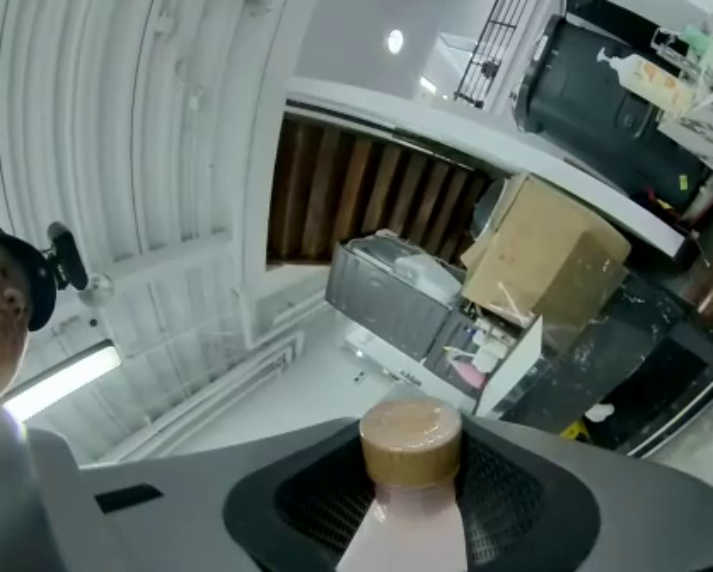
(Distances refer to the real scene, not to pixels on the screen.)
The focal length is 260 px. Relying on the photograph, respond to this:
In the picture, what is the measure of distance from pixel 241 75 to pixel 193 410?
2766 millimetres

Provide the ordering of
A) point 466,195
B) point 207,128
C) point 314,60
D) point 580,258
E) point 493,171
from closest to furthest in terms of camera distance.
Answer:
point 580,258
point 207,128
point 314,60
point 493,171
point 466,195

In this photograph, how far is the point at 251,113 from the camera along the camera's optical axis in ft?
4.628

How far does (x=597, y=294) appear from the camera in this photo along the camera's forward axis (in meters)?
0.370

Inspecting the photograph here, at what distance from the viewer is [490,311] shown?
3.371ft

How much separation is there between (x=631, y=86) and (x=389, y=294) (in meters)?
1.490

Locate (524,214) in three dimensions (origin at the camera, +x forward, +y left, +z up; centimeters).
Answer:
(74.0, -56.0, 25.3)

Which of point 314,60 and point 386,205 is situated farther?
point 386,205

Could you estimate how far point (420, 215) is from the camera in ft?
8.696

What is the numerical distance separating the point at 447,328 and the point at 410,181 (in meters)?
1.567

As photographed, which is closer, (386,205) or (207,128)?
(207,128)

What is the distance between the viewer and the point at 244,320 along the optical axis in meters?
2.285

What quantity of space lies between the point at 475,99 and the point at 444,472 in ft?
22.190

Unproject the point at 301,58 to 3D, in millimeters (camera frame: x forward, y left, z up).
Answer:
(1470, 457, 1514)

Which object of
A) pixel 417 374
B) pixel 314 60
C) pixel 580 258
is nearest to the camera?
pixel 580 258

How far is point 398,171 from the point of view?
7.322ft

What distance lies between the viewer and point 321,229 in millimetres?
2382

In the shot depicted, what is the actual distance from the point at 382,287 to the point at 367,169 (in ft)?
3.767

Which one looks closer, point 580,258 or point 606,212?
point 580,258

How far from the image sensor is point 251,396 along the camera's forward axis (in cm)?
280.4

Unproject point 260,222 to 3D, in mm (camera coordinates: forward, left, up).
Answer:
(1951, 733, 467)

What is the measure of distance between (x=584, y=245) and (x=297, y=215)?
211.6cm

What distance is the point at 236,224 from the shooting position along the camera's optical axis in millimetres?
1811
